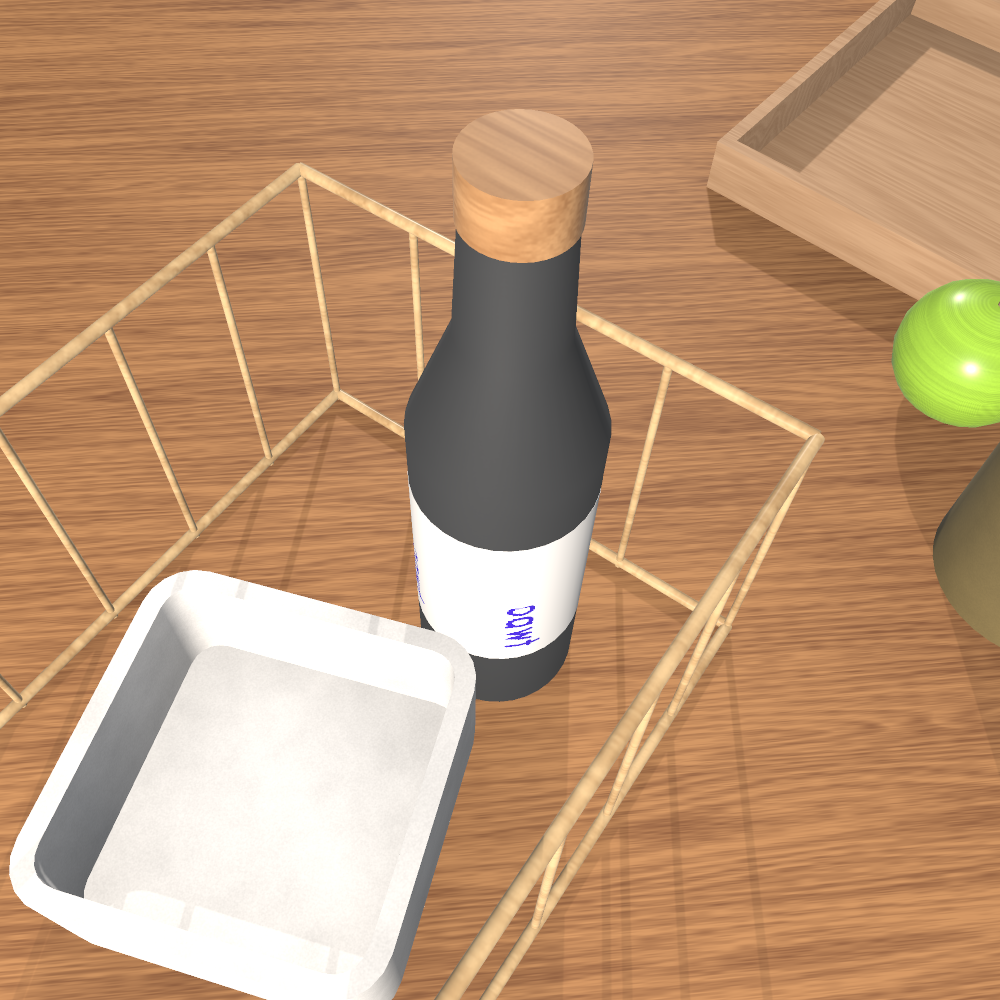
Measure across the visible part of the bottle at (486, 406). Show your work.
Physical size ≈ 5.6 cm
Edge pixels: (405, 412), (604, 398)
Size in the image = √((604 - 405)² + (412 - 398)²) = 199 px
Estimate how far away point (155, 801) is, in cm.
36.5
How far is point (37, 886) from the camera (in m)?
0.303
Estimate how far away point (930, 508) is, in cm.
44.7
